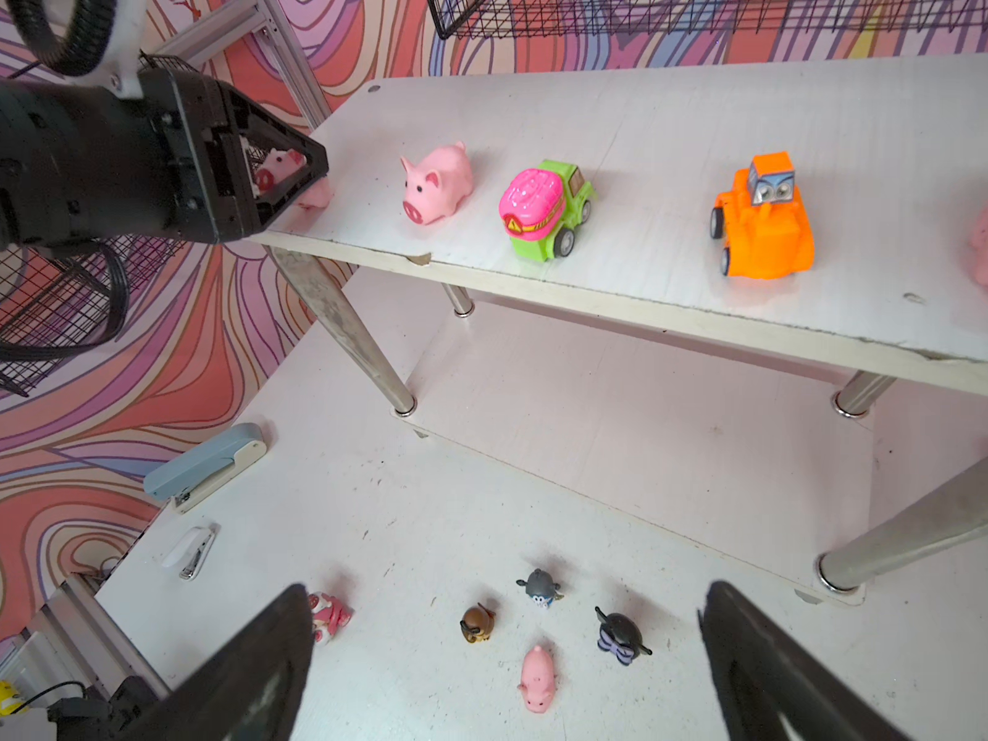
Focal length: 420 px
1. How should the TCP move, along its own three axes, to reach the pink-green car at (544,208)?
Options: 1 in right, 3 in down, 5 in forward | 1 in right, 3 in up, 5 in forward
1 in right, 3 in up, 5 in forward
